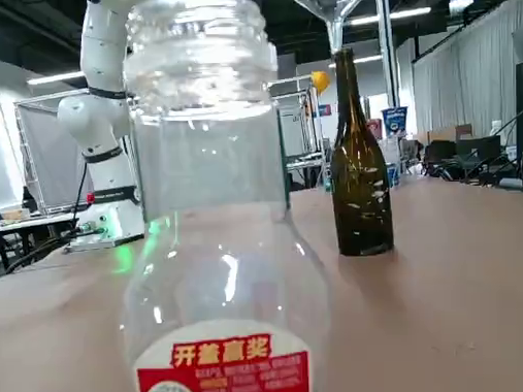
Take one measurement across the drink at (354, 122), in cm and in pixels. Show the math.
Actual size ≈ 29.2 cm
Endpoints: (347, 50), (367, 254)
Size in the image = √((367 − 347)² + (254 − 50)²) = 205 px
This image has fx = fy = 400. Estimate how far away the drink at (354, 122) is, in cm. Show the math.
Depth = focal length × actual size ÷ size in the image = 400 × 29.2 ÷ 205 = 57.0 cm
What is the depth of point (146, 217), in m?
0.105
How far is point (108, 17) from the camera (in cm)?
90.8
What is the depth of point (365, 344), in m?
0.336
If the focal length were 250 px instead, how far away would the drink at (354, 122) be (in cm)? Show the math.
Depth = focal length × actual size ÷ size in the image = 250 × 29.2 ÷ 205 = 35.6 cm
